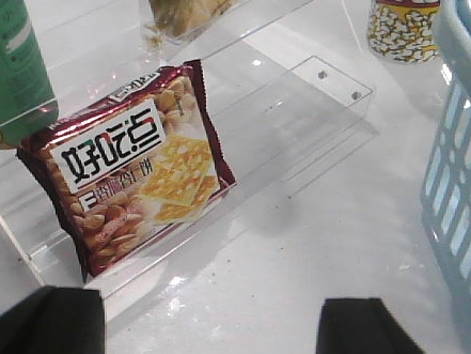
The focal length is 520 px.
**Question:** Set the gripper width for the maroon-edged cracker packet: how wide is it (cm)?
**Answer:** 13.6

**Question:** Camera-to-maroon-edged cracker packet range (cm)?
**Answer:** 36.9

